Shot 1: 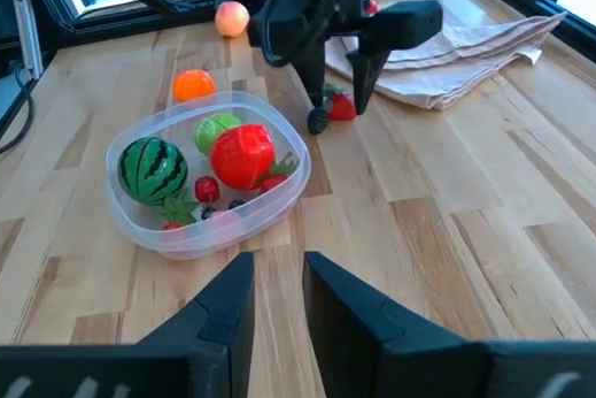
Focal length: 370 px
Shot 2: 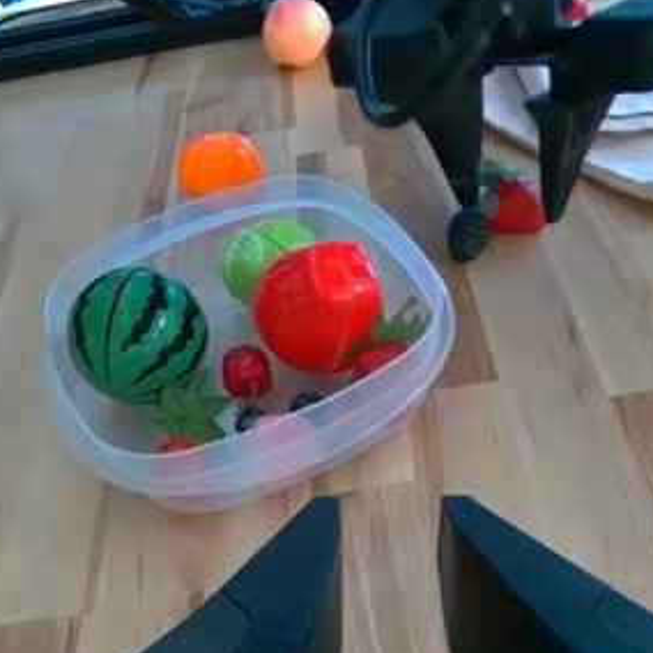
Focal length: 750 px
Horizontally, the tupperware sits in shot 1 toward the left.
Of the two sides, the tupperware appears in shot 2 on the left.
